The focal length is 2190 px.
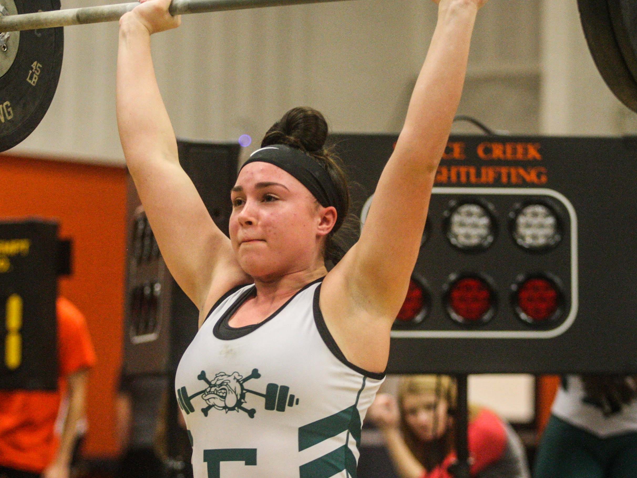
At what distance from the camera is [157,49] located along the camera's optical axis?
15418 millimetres

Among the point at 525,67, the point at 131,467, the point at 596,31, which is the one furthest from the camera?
the point at 525,67

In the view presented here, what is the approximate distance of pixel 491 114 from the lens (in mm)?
16412

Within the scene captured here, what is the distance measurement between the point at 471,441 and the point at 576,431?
1033 mm

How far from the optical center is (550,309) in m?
5.56

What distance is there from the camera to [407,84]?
16.9 m

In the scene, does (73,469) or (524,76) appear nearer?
(73,469)

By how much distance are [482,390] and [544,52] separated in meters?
2.59

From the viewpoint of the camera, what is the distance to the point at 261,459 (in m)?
3.47

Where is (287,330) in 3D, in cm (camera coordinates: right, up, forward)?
(-5, -15, 355)

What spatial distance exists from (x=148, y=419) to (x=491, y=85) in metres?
7.70

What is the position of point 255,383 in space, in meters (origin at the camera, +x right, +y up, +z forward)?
(-0.10, -0.23, 3.48)

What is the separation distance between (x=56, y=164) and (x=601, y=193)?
925 cm

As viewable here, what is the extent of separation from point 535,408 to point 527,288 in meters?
7.82

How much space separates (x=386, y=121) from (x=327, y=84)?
1.78 feet

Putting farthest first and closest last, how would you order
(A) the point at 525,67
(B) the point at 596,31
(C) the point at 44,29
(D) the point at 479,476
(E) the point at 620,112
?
(A) the point at 525,67 > (E) the point at 620,112 > (D) the point at 479,476 > (C) the point at 44,29 > (B) the point at 596,31

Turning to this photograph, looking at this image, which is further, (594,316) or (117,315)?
(117,315)

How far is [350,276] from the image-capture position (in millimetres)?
3612

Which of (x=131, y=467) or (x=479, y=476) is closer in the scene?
(x=479, y=476)

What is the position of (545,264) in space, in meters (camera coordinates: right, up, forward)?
(0.58, -0.06, 5.59)

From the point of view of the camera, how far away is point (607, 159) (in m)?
5.63

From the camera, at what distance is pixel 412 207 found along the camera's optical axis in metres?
3.52

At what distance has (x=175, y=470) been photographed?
5691 millimetres
